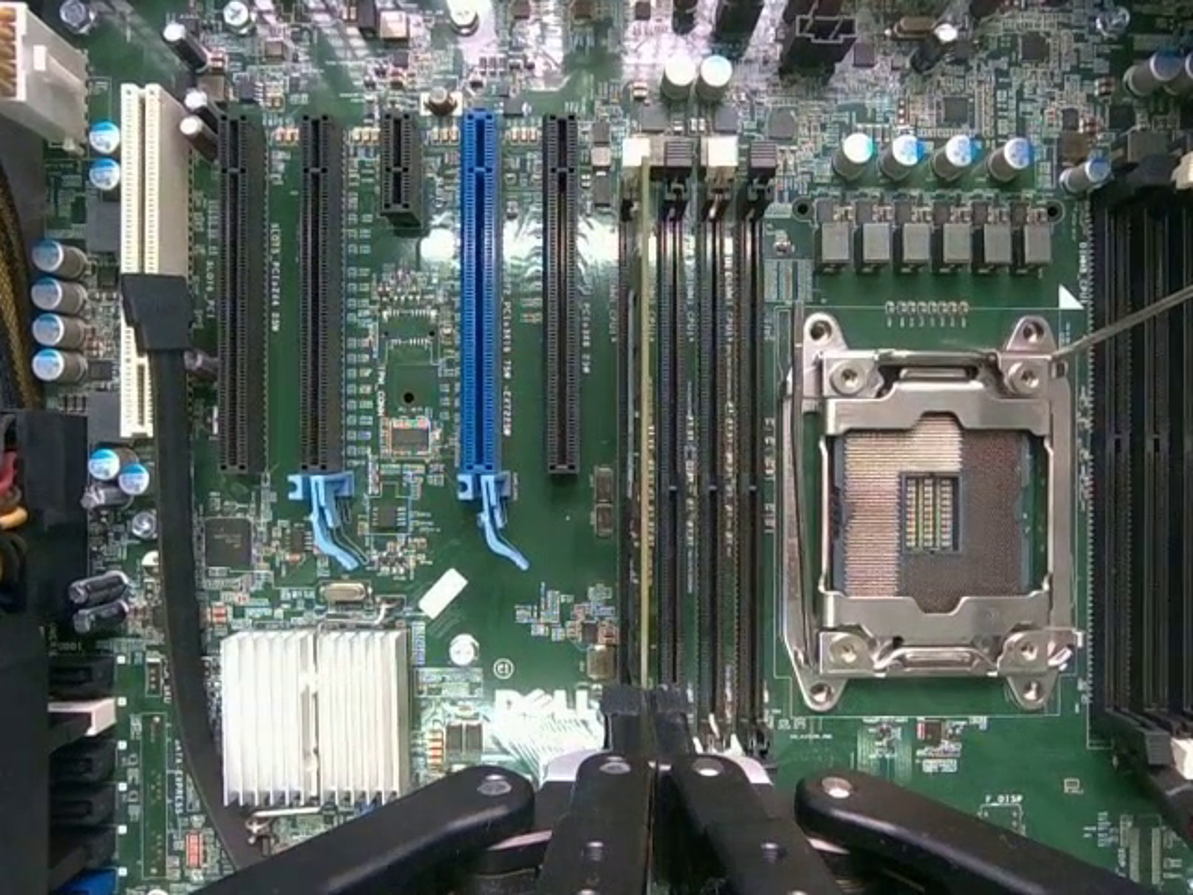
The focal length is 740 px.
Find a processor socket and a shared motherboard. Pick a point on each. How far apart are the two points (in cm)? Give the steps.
Processor socket: pixel (938, 577), depth ≈ 19.1 cm
Shared motherboard: pixel (524, 355), depth ≈ 19.2 cm
Gap across the image ≈ 12.3 cm
Depth gap = 19.2 - 19.1 = 0.1 cm
Distance = sqrt(gap across the image^2 + depth gap^2) = sqrt(12.3^2 + 0.1^2) = 12.3 cm
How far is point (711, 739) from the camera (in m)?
0.185
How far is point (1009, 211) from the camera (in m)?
0.193
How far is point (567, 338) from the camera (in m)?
0.190
